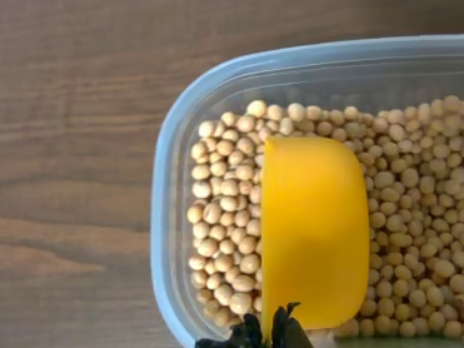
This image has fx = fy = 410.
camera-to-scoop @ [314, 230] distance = 4.3 inches
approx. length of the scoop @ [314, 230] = 2.2 inches
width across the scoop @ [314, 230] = 1.2 inches
